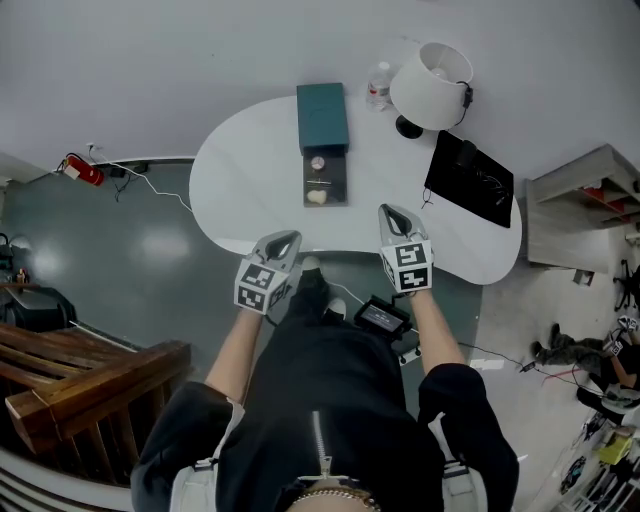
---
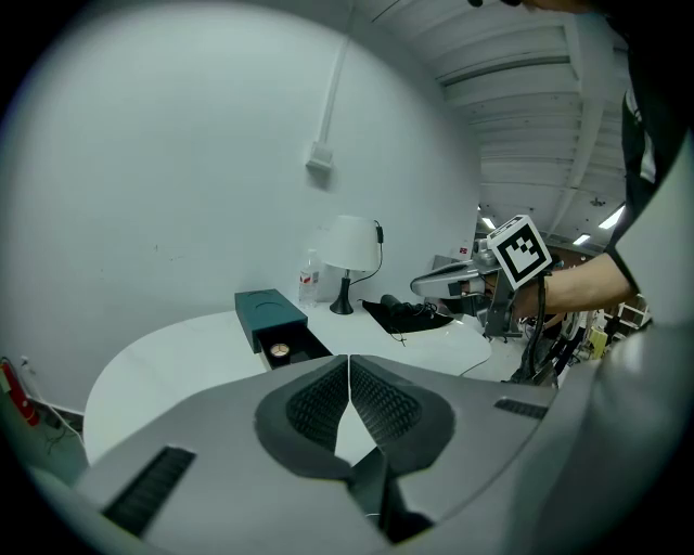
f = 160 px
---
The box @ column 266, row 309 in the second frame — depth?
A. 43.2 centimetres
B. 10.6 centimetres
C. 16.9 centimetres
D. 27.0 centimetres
A. 43.2 centimetres
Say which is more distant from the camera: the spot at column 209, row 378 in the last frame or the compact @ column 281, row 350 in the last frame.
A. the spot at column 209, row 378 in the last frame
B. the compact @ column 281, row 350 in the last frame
B. the compact @ column 281, row 350 in the last frame
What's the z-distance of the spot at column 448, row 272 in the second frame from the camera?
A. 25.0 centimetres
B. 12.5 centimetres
A. 25.0 centimetres
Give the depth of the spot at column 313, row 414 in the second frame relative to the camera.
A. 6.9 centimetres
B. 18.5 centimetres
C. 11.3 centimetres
A. 6.9 centimetres
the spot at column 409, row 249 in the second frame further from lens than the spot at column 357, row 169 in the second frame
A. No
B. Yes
B. Yes
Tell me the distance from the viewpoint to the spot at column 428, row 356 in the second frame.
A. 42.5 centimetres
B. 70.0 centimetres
A. 42.5 centimetres
